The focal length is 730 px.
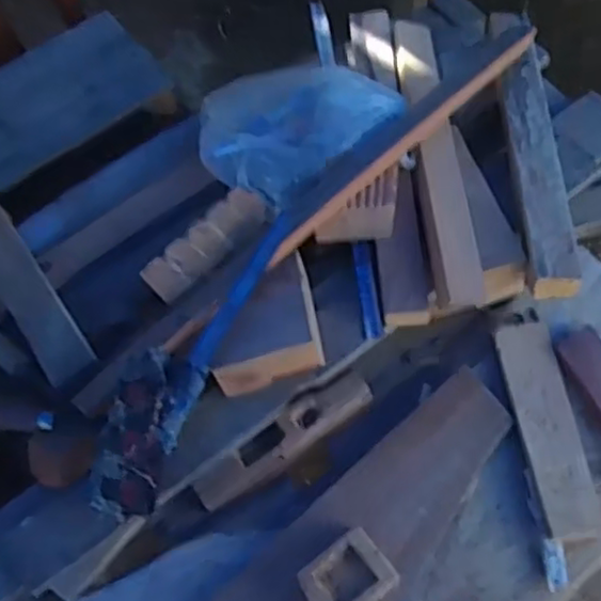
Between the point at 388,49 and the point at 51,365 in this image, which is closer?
the point at 51,365

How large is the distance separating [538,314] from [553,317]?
1.9cm

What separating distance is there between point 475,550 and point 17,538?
18.19 inches

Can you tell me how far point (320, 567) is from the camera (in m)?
0.704

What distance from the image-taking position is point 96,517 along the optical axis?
0.743 meters

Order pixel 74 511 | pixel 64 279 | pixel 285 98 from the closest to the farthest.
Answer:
pixel 74 511
pixel 64 279
pixel 285 98

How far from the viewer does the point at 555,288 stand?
0.777 metres

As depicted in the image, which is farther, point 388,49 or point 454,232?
point 388,49

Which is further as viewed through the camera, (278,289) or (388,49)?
(388,49)

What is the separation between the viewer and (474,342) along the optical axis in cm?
84.0

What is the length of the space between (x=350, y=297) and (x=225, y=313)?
0.165 meters

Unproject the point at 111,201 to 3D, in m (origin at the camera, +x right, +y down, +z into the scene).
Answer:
(-0.230, -0.121, 0.917)

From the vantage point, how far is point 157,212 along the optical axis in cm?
88.7

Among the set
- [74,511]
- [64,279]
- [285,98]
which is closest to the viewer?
[74,511]

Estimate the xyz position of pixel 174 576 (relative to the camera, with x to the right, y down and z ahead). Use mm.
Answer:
(-133, 294, 772)

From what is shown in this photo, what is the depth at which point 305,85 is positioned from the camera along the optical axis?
94.4 cm

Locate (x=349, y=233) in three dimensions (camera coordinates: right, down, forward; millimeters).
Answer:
(56, -75, 824)

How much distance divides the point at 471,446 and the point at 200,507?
0.308 metres

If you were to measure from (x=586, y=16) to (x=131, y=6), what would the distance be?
1288 mm

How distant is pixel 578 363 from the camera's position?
0.795 m

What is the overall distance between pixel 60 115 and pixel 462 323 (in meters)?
0.779

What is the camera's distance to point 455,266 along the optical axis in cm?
78.9

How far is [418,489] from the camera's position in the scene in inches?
30.26
